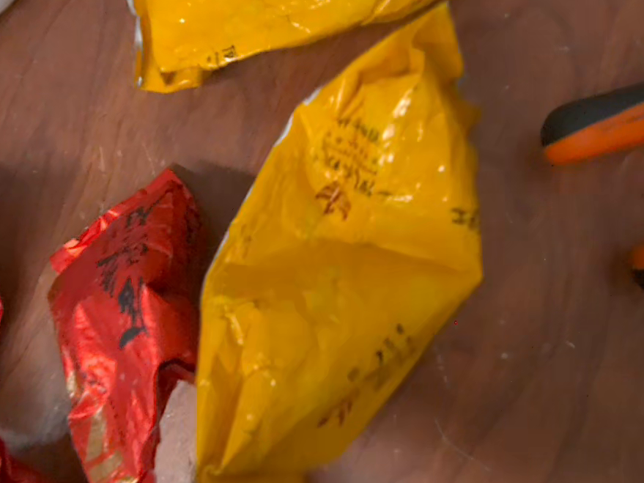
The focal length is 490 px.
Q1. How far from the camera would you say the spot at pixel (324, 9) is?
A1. 12.6 cm.

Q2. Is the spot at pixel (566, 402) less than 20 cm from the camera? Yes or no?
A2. Yes.

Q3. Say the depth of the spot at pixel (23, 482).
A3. 13.1 cm.

